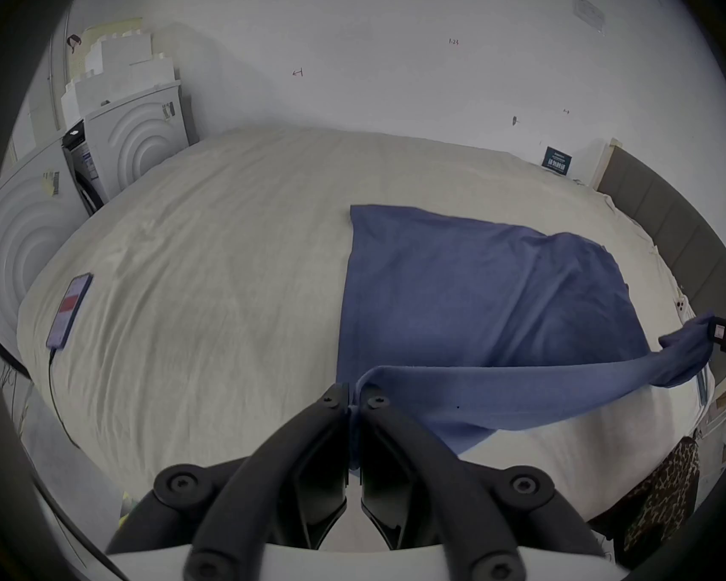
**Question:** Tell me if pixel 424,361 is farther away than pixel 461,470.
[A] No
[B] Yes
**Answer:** [B] Yes

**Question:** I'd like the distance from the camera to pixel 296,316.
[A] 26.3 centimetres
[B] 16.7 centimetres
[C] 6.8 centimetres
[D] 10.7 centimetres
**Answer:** [A] 26.3 centimetres

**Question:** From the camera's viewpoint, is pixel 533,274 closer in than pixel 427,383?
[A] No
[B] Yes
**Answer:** [A] No

